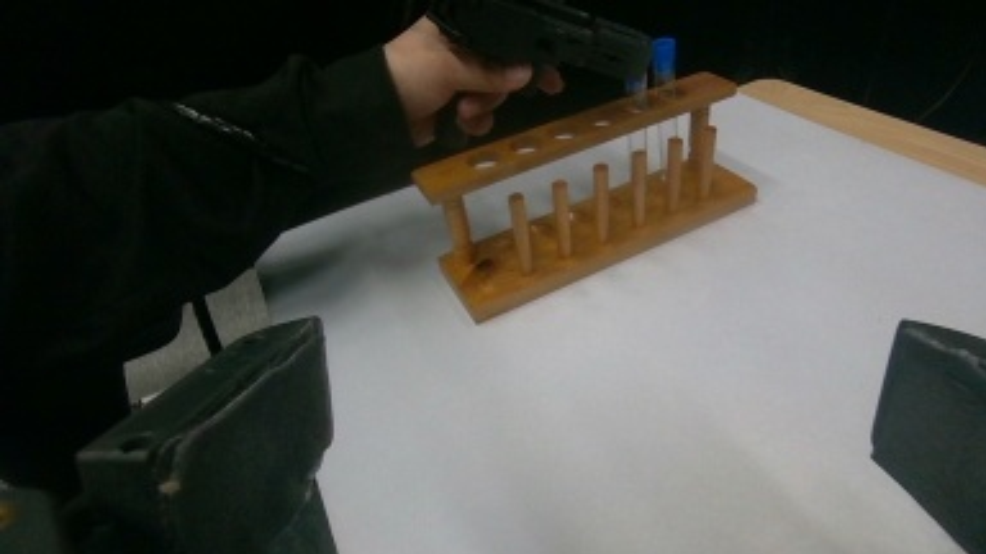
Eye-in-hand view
<question>So how far away from us is the wooden tube rack in this picture?</question>
<answer>Roughly 383 mm</answer>
<question>What's the actual width across the wooden tube rack?</question>
<answer>Roughly 103 mm</answer>
<question>What would a ruler say the wooden tube rack is, lengthwise?</question>
<answer>Roughly 199 mm</answer>
